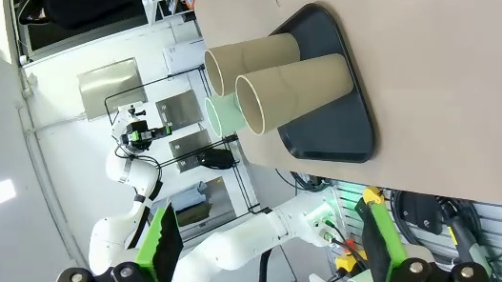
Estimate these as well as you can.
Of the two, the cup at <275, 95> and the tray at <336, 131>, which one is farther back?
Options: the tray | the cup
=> the tray
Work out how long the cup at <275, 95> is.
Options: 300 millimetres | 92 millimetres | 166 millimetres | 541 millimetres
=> 166 millimetres
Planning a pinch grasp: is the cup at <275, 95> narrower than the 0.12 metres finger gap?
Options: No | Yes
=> Yes
